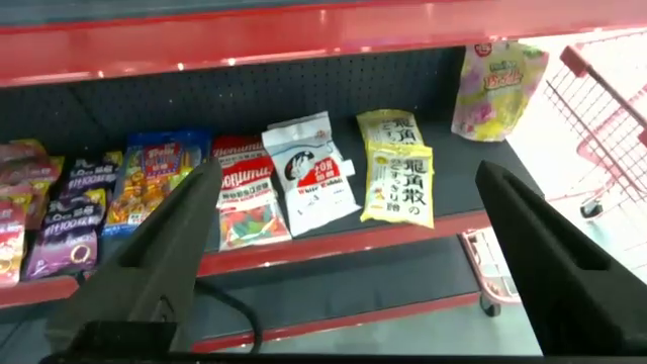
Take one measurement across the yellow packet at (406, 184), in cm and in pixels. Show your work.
True span ~ 12.6 cm
Endpoints: (367, 180), (432, 187)
Span in pixels = sqrt((432 - 367)**2 + (187 - 180)**2) = 65 px
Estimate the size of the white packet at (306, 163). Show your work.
True span ~ 21.2 cm
Endpoints: (293, 124), (326, 223)
Span in pixels = sqrt((326 - 293)**2 + (223 - 124)**2) = 104 px
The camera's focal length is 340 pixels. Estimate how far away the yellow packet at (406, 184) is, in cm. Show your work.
Depth = focal length * true span / span in pixels = 340 * 12.6 / 65 = 65.9 cm
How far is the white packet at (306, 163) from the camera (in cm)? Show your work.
Depth = focal length * true span / span in pixels = 340 * 21.2 / 104 = 69.3 cm
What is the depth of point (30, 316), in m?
0.893
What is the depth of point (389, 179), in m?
0.655
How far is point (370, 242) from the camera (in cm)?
63.0
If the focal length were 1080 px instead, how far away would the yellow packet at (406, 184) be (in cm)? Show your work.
Depth = focal length * true span / span in pixels = 1080 * 12.6 / 65 = 209.4 cm
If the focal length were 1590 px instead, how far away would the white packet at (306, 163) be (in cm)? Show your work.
Depth = focal length * true span / span in pixels = 1590 * 21.2 / 104 = 324.1 cm
